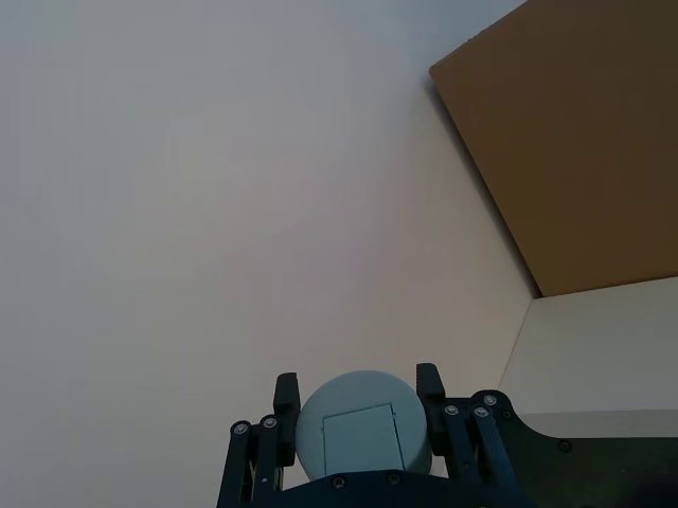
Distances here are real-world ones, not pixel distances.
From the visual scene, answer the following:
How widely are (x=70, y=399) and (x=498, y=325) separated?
697 millimetres

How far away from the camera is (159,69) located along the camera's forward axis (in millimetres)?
406

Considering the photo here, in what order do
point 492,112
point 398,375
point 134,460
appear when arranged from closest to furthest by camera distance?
point 134,460 → point 398,375 → point 492,112

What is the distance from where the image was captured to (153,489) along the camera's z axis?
0.34m

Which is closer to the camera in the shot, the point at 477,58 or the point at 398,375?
the point at 398,375

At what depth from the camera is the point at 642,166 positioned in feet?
2.23

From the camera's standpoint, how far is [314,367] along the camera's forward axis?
474 mm

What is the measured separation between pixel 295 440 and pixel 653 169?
75.8 centimetres

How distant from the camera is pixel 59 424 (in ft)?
1.00

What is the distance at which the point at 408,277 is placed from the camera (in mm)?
634

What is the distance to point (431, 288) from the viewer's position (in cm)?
67.2

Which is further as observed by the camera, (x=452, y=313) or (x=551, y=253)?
(x=551, y=253)

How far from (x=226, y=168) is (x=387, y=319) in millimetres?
293

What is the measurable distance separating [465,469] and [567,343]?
712 millimetres

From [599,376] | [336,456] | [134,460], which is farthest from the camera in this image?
[599,376]

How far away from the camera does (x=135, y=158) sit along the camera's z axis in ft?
1.24

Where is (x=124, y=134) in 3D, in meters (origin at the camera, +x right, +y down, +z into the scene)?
(-0.195, -0.102, 0.375)

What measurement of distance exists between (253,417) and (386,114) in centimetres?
49.3

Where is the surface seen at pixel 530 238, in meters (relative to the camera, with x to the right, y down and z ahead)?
(0.388, -0.019, 0.851)

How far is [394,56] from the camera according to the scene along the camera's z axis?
719mm

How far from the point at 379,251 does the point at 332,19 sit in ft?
1.12

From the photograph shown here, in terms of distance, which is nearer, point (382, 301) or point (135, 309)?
point (135, 309)

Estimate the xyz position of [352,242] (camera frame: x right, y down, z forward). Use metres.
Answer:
(0.016, -0.007, 0.568)
